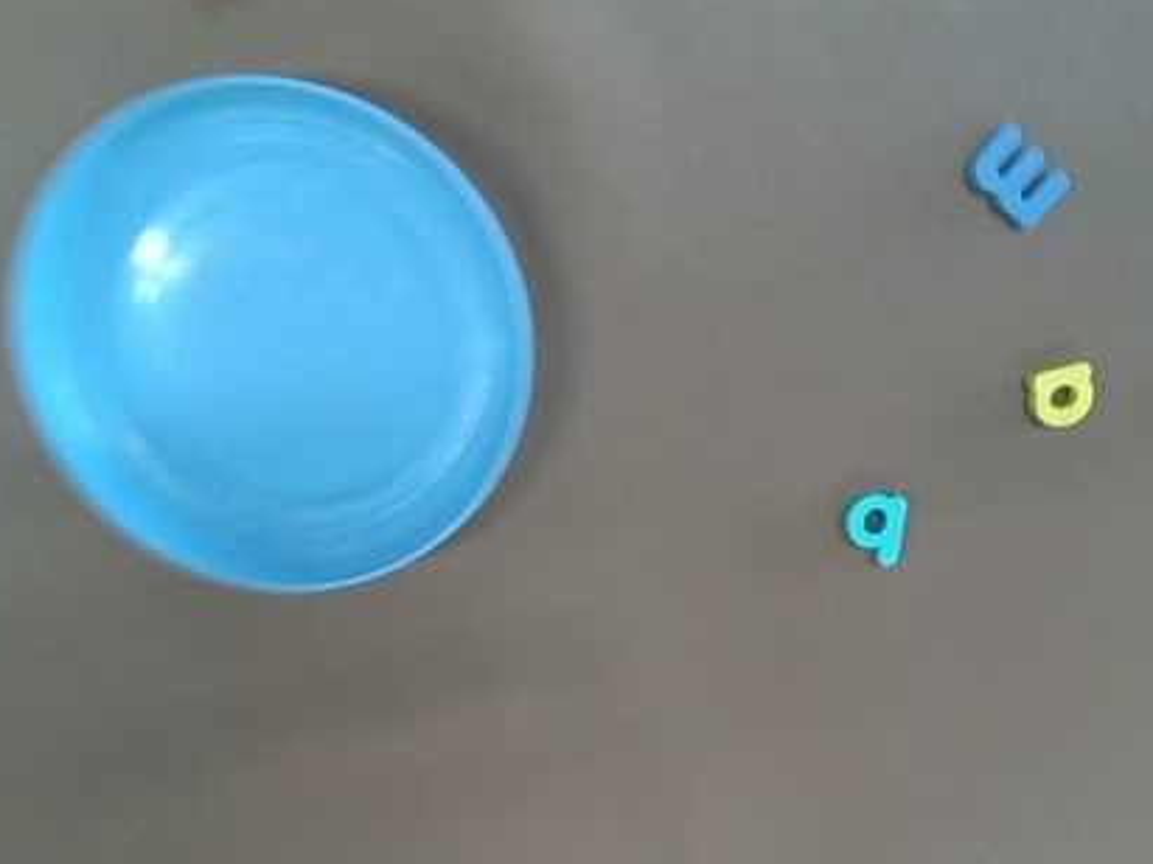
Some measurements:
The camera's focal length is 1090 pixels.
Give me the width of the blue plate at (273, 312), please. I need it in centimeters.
Approximately 19.9 centimeters.
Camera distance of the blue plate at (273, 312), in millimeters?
It's roughly 434 millimeters from the lens.
